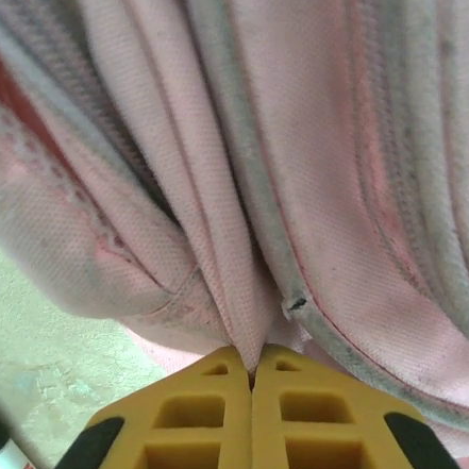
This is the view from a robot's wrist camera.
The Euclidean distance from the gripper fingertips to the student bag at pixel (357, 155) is 0.054 m.
